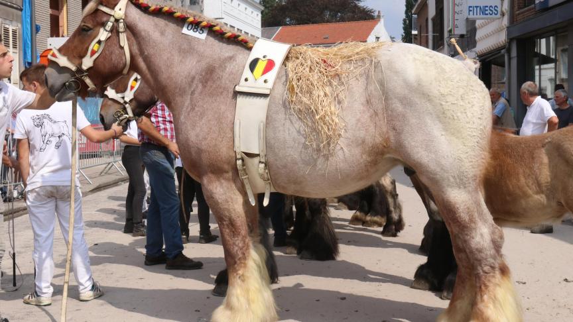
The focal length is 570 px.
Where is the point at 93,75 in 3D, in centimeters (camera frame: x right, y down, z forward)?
(-146, -64, 425)

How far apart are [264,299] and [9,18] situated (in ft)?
61.3

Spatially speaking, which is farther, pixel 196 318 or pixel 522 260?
pixel 522 260

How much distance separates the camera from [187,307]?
16.0 feet

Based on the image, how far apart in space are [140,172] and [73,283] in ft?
10.4

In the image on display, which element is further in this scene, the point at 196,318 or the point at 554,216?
the point at 196,318

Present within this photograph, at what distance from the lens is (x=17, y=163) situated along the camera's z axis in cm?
509

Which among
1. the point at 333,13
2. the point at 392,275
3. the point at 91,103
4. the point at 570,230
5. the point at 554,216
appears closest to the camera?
the point at 554,216

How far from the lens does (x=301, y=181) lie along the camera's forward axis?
3.88 metres

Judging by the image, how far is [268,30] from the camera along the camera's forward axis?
200 feet

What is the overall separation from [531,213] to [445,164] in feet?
2.07

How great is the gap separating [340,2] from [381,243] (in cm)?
5368

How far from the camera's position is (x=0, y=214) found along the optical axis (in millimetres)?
4383

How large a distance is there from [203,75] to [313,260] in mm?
3132

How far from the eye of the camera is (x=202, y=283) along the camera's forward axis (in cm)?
569

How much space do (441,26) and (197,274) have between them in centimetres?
3232

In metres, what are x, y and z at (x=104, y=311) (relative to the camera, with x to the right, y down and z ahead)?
(-1.56, 1.29, 4.84)

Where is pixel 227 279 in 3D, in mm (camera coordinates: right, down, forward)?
(-544, 1091, 5180)

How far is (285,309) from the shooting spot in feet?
15.8

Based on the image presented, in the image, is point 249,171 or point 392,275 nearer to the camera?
point 249,171

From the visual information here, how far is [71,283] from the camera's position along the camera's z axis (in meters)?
5.77

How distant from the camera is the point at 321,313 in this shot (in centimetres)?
468

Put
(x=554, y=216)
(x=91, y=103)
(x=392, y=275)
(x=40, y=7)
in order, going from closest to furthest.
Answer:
(x=554, y=216)
(x=392, y=275)
(x=91, y=103)
(x=40, y=7)
